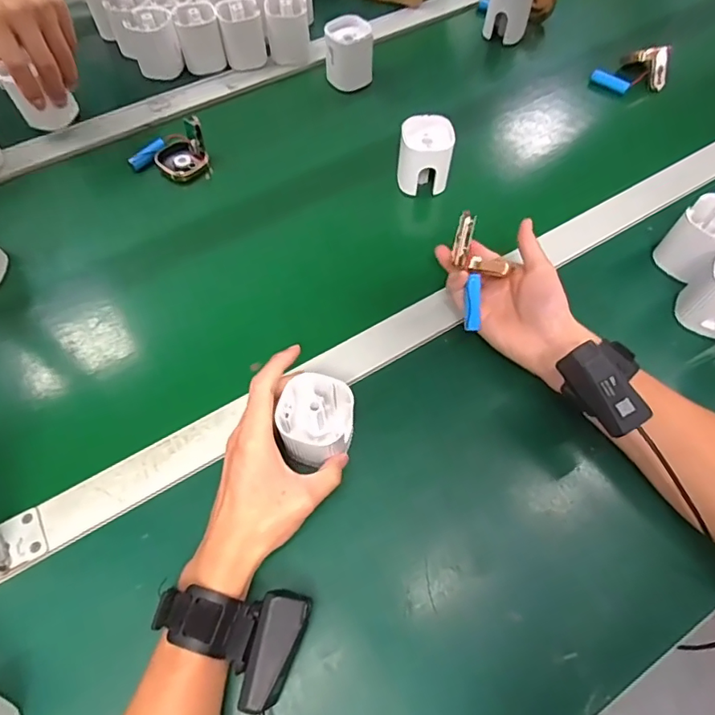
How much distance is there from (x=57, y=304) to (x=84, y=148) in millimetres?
205

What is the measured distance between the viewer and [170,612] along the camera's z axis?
12.05 inches

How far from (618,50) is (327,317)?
1.455 meters

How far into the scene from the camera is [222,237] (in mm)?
664

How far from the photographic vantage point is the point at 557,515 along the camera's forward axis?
402 mm

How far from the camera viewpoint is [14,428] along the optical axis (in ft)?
1.591

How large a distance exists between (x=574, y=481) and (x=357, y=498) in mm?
183

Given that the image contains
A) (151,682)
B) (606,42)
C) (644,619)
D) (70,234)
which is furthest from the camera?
(606,42)

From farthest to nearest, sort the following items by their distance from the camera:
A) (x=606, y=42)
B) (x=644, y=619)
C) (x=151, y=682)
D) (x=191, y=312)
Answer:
(x=606, y=42) → (x=191, y=312) → (x=644, y=619) → (x=151, y=682)

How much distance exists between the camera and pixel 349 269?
689 millimetres

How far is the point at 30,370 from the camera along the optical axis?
51.1cm

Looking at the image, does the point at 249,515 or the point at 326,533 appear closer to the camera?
the point at 249,515

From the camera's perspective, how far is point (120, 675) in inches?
14.54

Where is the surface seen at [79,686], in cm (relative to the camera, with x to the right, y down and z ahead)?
(-20.2, 23.9, 35.6)

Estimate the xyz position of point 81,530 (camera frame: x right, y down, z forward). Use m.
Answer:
(-0.219, 0.138, 0.390)

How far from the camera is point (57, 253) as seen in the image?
0.560m

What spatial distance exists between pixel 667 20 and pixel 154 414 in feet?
5.542

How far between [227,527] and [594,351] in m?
0.285

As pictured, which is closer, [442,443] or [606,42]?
[442,443]

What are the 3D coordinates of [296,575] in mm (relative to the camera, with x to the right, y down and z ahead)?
(-45, 162, 366)

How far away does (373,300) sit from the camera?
689mm

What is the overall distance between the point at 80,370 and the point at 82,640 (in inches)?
11.40

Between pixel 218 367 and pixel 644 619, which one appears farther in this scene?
pixel 218 367
